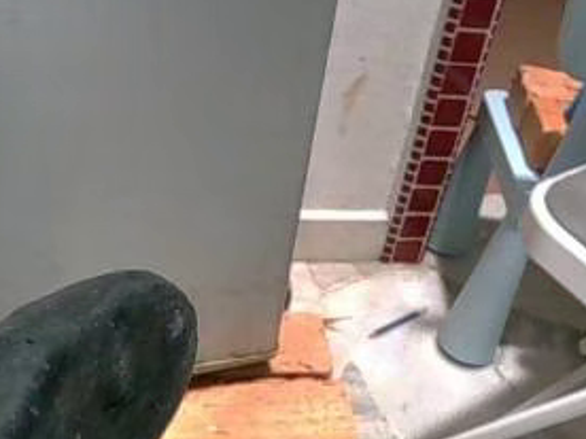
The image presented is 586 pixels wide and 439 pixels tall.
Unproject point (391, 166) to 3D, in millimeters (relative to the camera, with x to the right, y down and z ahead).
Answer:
(140, -73, 1204)

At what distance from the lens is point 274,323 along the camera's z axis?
798 mm

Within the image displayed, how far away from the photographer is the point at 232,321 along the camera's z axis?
77.9 cm

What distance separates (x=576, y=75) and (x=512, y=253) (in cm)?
24.1

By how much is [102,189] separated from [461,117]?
0.646 meters

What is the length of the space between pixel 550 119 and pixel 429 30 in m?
0.199

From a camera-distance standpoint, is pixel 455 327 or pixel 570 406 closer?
pixel 570 406

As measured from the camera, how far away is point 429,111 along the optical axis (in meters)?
1.144

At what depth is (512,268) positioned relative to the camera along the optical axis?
1.050m

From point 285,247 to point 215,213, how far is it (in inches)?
3.19

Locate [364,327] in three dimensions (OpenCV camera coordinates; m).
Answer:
(0.098, 0.151, 1.167)

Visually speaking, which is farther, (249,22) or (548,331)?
(548,331)

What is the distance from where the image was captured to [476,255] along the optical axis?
132.2 cm

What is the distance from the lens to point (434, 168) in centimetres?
120.2

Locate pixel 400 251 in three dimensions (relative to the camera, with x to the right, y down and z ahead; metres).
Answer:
(0.162, 0.050, 1.277)

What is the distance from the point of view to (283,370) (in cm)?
84.0

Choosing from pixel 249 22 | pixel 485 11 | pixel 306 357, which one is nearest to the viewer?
pixel 249 22

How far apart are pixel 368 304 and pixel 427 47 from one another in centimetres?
36.4

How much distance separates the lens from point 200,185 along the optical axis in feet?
2.210

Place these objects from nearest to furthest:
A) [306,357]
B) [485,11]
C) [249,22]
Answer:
[249,22]
[306,357]
[485,11]

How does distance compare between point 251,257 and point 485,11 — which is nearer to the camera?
point 251,257

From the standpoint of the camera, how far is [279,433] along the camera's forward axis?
783 mm

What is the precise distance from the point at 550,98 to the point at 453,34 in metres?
0.148
